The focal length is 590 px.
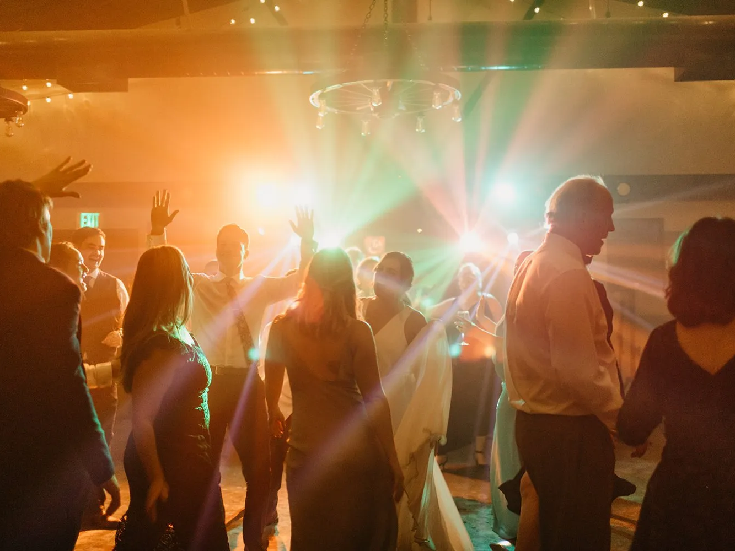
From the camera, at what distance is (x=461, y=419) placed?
583cm

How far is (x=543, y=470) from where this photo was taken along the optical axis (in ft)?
7.14

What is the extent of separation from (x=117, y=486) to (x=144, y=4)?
6.18 metres

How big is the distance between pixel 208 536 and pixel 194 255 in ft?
21.0

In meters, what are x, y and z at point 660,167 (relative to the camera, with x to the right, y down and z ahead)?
(3.88, -1.42, 7.82)

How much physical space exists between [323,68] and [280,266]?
3906 mm

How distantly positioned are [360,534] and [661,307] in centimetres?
719

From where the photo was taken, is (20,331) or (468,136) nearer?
(20,331)

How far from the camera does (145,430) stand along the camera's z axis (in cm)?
209

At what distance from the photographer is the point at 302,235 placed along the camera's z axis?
3.11 metres

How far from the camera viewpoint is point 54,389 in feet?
5.90

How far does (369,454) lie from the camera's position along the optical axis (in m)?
2.18

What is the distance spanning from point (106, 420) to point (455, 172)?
18.0 feet

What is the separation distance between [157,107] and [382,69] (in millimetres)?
5758

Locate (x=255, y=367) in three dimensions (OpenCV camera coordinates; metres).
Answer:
(-0.65, 0.53, 3.39)

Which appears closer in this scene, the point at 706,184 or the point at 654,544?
the point at 654,544

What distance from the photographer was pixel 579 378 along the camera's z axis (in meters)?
2.06

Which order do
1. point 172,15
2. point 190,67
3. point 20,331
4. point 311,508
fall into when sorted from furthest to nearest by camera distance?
point 172,15 → point 190,67 → point 311,508 → point 20,331

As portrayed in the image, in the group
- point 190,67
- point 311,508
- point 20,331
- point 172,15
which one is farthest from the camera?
point 172,15

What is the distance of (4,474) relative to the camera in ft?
5.68

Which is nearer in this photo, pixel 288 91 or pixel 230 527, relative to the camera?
pixel 230 527

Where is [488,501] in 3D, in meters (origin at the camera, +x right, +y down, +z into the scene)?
(0.93, 1.73, 4.50)

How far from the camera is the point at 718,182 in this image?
25.3ft
